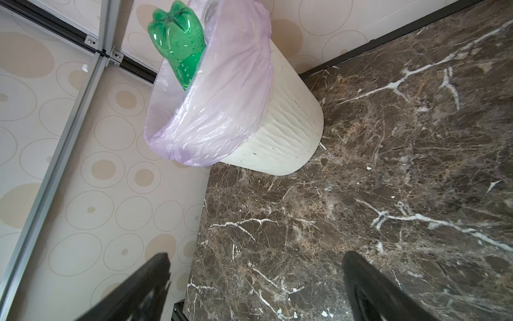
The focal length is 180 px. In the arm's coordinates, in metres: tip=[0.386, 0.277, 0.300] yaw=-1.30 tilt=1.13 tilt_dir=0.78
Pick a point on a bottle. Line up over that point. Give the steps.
Bottle: pixel (175, 30)
Going straight down, the gripper lands at: (388, 252)
Error right in the picture ≈ -0.082 m
Error up in the picture ≈ 0.225 m
Picture right, in the arm's axes = (cos(yaw), sin(yaw)) = (cos(-1.30), sin(-1.30)) = (0.267, -0.964)
Picture up, in the arm's axes = (-sin(yaw), cos(yaw)) = (0.964, 0.267)
Move = error right · picture right + error up · picture up = -0.082 · (0.267, -0.964) + 0.225 · (0.964, 0.267) = (0.195, 0.139) m
New position = tip + move = (0.386, 0.277) + (0.195, 0.139) = (0.581, 0.416) m
Distance to move = √(0.195² + 0.139²) = 0.239 m
Lined up before the move (within 0.02 m)? 0.239 ≥ 0.02, so no
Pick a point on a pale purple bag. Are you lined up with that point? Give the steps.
Pale purple bag: pixel (200, 122)
Going straight down, the gripper lands at: (388, 252)
Error right in the picture ≈ -0.100 m
Error up in the picture ≈ 0.139 m
Picture right, in the arm's axes = (cos(yaw), sin(yaw)) = (cos(-1.30), sin(-1.30)) = (0.267, -0.964)
Picture up, in the arm's axes = (-sin(yaw), cos(yaw)) = (0.964, 0.267)
Move = error right · picture right + error up · picture up = -0.100 · (0.267, -0.964) + 0.139 · (0.964, 0.267) = (0.107, 0.134) m
New position = tip + move = (0.386, 0.277) + (0.107, 0.134) = (0.493, 0.411) m
Distance to move = √(0.107² + 0.134²) = 0.171 m
Lined up (within 0.02 m)? 0.171 ≥ 0.02, so no
